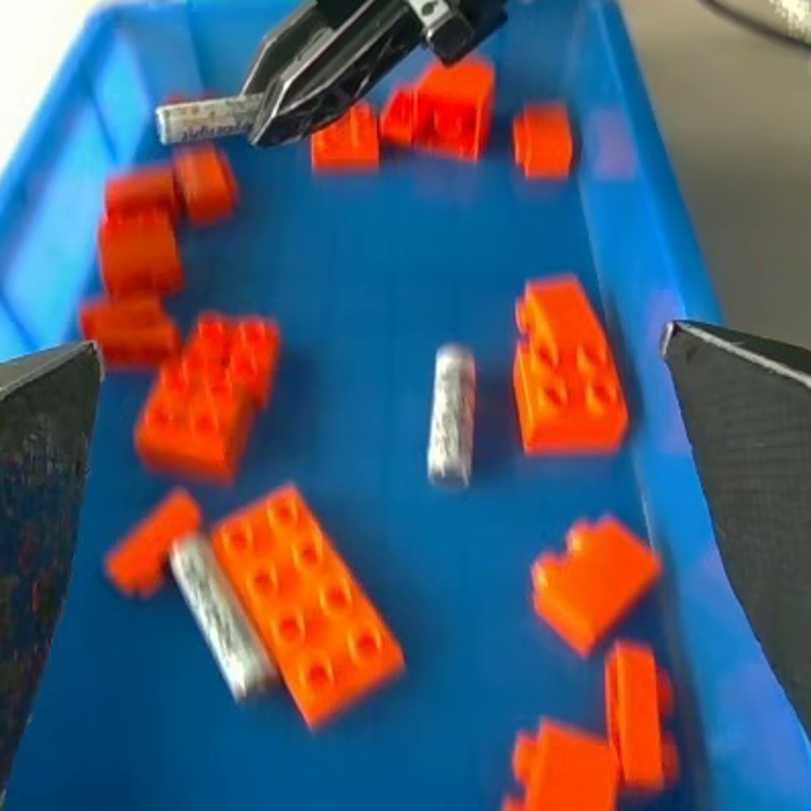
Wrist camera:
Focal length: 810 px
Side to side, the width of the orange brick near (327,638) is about 3 cm.
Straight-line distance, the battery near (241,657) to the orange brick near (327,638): 2 cm.
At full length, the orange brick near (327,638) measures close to 6 cm.
